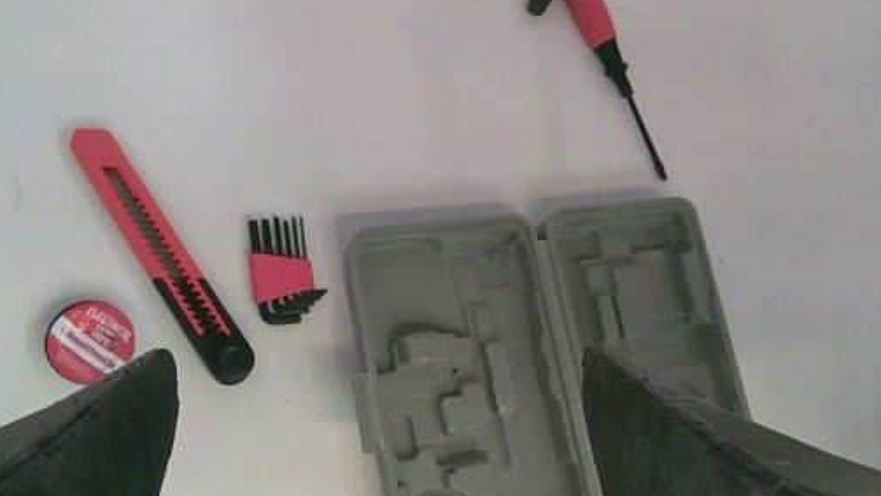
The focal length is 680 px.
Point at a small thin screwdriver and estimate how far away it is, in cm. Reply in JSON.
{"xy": [587, 6], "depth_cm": 48.4}
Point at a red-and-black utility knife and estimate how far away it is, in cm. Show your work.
Location: (140, 219)
Edge pixels: (82, 128), (242, 379)
Apparent size = √((242 - 82)² + (379 - 128)²) = 298 px
Actual size ≈ 16.0 cm
Depth = focal length × actual size / apparent size = 680 × 16.0 / 298 = 36.5 cm
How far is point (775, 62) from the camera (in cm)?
55.5
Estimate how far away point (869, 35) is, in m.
0.600
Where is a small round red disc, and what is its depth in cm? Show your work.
Location: (90, 339)
Edge pixels: (52, 363), (127, 316)
Apparent size = √((127 - 52)² + (363 - 316)²) = 89 px
Actual size ≈ 4.2 cm
Depth = focal length × actual size / apparent size = 680 × 4.2 / 89 = 32.1 cm
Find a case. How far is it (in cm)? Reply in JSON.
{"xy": [479, 316], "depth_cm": 41.3}
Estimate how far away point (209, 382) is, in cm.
36.5
